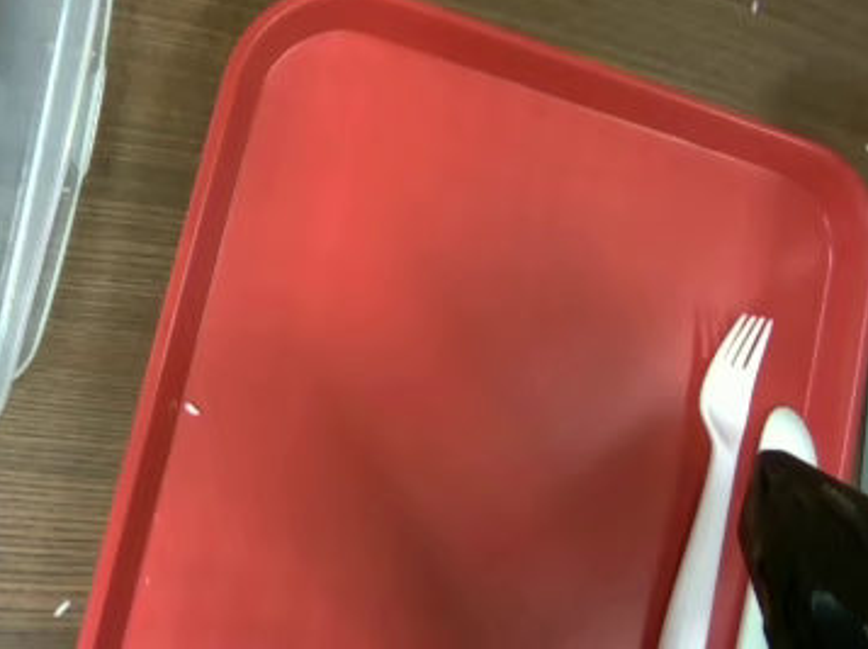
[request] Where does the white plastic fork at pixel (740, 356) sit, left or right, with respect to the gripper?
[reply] right
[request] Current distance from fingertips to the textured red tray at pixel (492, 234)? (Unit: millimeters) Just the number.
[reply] 222
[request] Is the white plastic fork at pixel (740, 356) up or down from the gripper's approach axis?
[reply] down
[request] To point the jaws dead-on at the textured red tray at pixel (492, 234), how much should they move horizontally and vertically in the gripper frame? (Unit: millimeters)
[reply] right 50; down 71
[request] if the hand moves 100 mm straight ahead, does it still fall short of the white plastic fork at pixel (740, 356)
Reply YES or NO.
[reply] YES
